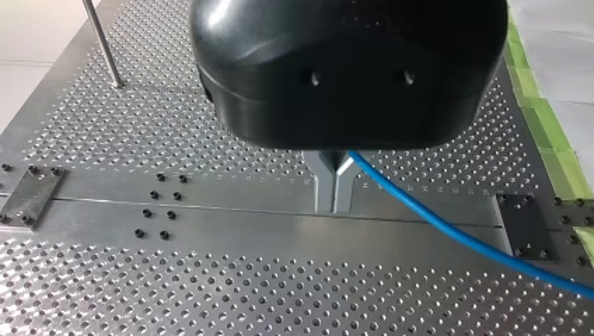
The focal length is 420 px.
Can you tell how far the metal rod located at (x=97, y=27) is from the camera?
62cm
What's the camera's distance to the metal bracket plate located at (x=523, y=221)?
54cm
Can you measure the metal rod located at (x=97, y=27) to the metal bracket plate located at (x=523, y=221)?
64cm
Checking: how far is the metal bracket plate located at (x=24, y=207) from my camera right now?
53cm
